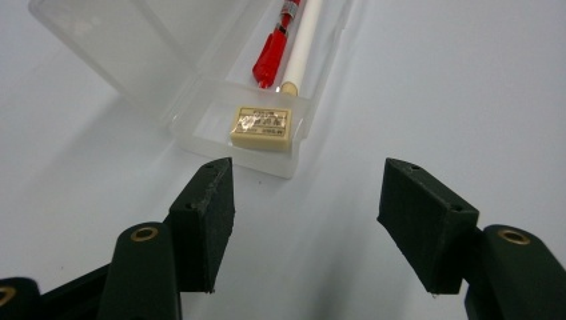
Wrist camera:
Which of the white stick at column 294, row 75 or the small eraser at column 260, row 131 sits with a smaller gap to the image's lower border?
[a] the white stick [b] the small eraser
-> [b]
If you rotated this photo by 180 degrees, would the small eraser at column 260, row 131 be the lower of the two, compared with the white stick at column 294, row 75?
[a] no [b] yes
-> [a]
